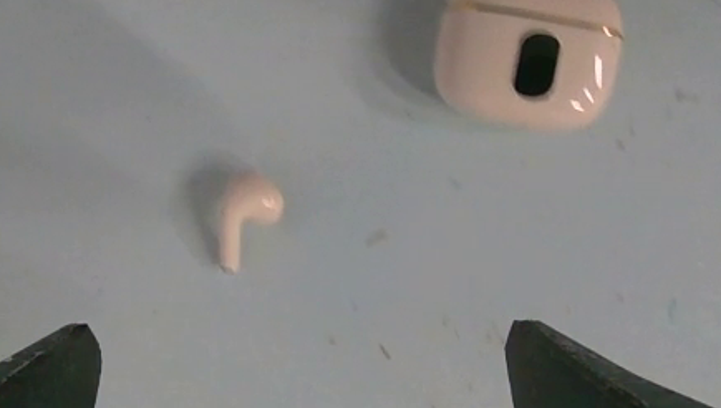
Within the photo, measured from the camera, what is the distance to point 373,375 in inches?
9.19

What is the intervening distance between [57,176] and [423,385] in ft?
0.446

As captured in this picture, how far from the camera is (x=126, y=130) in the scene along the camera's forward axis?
220mm

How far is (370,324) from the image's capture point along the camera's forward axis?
0.232 m

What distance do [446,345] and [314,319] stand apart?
0.045 metres

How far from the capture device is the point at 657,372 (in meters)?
0.245

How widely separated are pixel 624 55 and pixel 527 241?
6.6 cm

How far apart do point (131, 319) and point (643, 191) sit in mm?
172

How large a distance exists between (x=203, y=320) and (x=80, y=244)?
0.046 metres

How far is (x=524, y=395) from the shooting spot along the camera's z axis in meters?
0.138

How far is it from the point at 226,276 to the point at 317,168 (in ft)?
0.148

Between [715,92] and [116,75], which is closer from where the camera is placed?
[116,75]

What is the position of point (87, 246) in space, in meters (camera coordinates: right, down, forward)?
(-0.087, 0.013, 0.220)

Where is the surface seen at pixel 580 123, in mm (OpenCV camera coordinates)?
(65, -23, 218)

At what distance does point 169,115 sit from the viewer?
22.1cm

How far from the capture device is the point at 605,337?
9.52 inches

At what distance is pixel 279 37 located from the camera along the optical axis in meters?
0.224

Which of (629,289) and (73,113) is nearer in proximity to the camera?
(73,113)

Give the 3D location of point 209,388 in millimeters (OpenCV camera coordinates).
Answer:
(-49, 60, 227)

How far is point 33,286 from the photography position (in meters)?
0.219

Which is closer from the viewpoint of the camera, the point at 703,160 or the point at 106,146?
the point at 106,146
